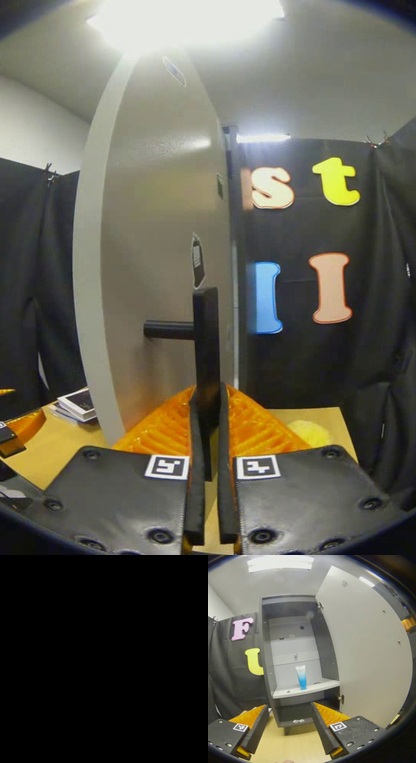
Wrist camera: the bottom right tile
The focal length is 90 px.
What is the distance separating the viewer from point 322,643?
664mm

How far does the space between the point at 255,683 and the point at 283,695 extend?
2.086 ft

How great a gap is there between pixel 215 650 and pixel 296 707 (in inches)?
46.13

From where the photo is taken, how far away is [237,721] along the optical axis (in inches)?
2.24

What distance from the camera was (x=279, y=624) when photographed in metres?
0.734

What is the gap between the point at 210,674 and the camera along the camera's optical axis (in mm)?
559

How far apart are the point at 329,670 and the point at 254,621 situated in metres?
1.146

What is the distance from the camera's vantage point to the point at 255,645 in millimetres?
900

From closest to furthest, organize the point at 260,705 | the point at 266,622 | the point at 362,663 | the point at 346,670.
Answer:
the point at 362,663 < the point at 346,670 < the point at 266,622 < the point at 260,705

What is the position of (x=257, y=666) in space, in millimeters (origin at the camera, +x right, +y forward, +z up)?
(-576, 852, -87)

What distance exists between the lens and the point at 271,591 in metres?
1.620

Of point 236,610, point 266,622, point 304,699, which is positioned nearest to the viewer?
point 266,622

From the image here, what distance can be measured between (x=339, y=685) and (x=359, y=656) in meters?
0.230

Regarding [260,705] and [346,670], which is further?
[260,705]

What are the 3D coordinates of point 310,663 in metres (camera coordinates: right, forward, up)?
(-0.010, 0.749, -0.041)

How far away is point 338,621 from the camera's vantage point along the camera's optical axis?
1.359 feet

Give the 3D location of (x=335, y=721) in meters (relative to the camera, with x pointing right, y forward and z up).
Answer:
(0.035, 0.086, -0.084)

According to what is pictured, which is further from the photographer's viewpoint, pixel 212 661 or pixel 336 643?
pixel 212 661

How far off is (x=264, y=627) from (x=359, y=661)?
1.691 feet

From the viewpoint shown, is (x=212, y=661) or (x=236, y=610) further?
(x=236, y=610)

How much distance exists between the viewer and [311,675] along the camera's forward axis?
0.736m

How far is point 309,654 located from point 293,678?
259 millimetres

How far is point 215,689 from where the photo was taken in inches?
22.35
